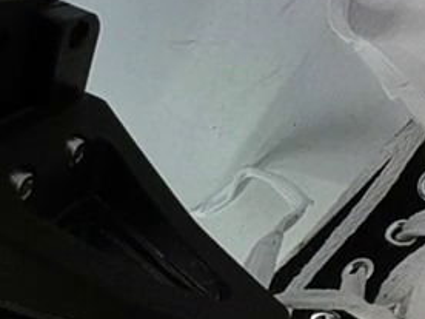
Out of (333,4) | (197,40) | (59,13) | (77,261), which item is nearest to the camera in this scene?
(77,261)

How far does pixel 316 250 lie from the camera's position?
0.452 feet

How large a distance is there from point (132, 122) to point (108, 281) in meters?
0.218

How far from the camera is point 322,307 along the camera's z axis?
0.124 meters

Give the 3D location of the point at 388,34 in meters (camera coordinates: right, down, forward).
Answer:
(0.070, -0.049, 0.200)

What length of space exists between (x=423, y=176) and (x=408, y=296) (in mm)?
33

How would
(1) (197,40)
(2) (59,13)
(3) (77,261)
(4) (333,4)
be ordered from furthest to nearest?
(1) (197,40) > (4) (333,4) > (2) (59,13) > (3) (77,261)

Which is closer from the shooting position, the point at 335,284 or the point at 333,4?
the point at 335,284

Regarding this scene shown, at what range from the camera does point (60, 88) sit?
0.128m

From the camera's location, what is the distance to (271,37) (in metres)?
0.243

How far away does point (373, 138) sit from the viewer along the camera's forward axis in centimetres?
19.9

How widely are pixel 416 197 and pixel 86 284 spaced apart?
8.3 cm

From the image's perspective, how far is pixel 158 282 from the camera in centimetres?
10.5

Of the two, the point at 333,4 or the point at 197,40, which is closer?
the point at 333,4

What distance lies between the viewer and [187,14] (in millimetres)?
289

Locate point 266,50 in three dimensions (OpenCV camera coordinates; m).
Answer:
(0.026, -0.051, 0.244)

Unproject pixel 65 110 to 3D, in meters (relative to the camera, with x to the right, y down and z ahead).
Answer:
(-0.036, -0.012, 0.127)

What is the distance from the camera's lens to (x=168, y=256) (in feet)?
0.407

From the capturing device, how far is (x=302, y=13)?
23.2 centimetres

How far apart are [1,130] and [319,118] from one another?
142 mm

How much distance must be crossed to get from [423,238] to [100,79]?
0.869 ft

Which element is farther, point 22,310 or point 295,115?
point 295,115

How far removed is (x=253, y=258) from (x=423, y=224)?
0.053 metres
